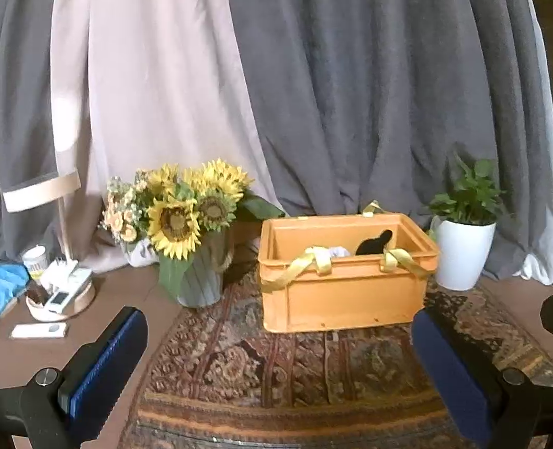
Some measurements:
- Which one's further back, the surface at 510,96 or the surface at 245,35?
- the surface at 245,35
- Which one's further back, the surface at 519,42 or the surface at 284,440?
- the surface at 519,42
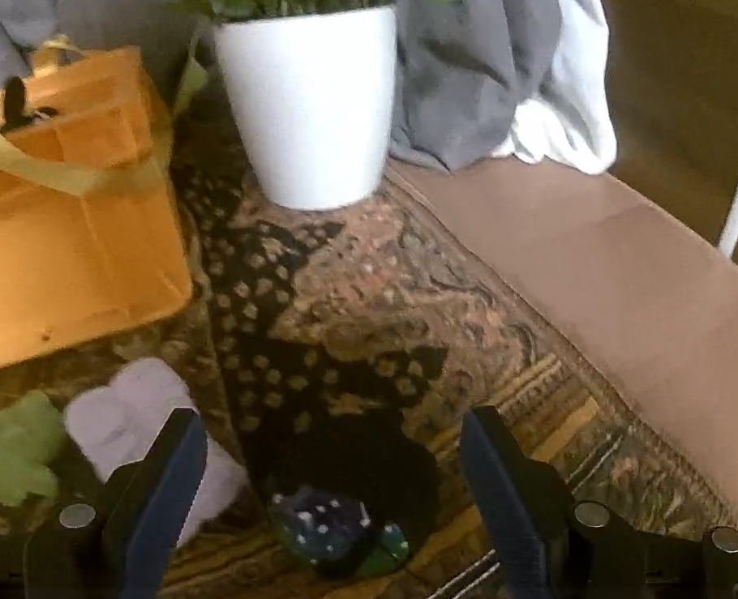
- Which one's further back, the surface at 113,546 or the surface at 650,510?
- the surface at 650,510
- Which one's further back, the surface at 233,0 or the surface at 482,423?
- the surface at 233,0
